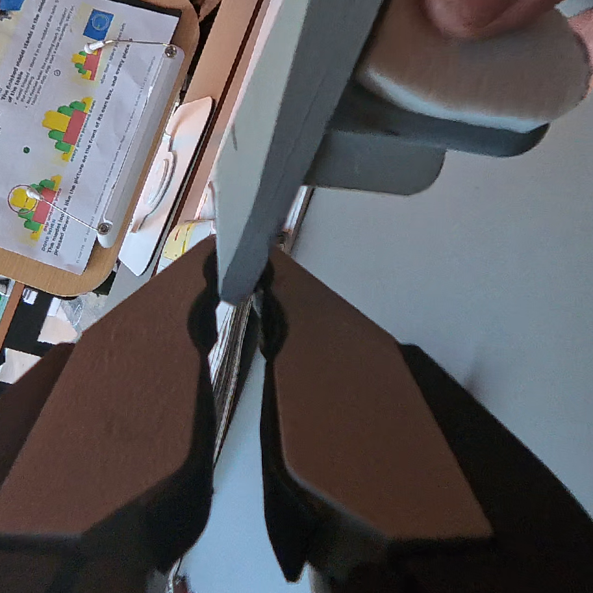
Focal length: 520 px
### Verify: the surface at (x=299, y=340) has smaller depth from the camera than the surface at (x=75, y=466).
no

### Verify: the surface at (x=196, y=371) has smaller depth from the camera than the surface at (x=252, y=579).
yes

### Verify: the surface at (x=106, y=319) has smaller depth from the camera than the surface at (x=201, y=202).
yes

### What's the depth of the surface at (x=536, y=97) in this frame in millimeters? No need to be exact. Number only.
104

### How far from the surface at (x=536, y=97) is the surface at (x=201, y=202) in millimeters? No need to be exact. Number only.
421

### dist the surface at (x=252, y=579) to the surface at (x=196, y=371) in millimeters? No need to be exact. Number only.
221

